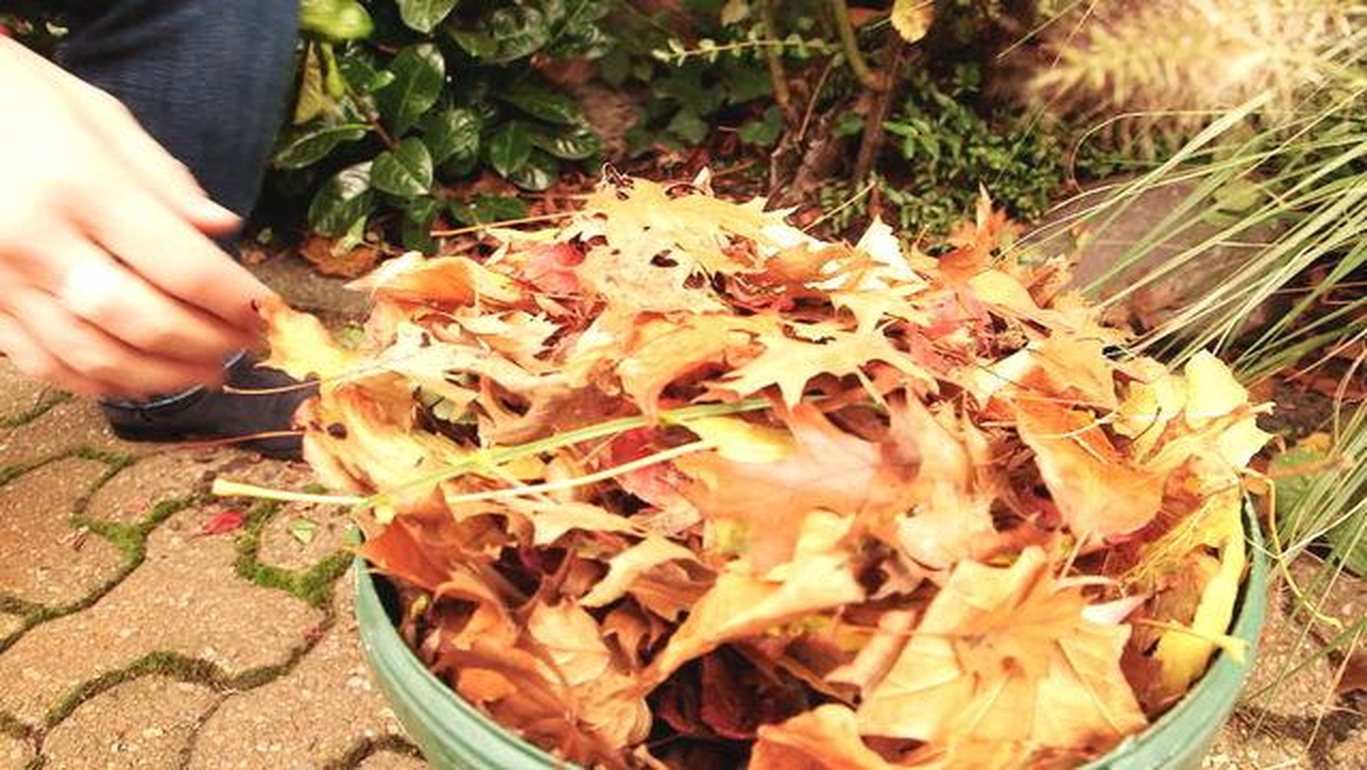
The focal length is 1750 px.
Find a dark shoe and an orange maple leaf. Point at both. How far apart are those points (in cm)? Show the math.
Dark shoe: pixel (221, 411), depth ~ 157.3 cm
Orange maple leaf: pixel (1006, 666), depth ~ 90.0 cm
Gap in the image plane ~ 59.3 cm
Depth gap = 157.3 - 90.0 = 67.3 cm
Distance = sqrt(gap in the image plane**2 + depth gap**2) = sqrt(59.3**2 + 67.3**2) = 89.7 cm
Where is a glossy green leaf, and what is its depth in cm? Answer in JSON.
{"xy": [313, 144], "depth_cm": 181.1}
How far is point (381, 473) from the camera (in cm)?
94.1
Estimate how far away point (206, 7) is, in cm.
138.8
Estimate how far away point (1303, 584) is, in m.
1.489
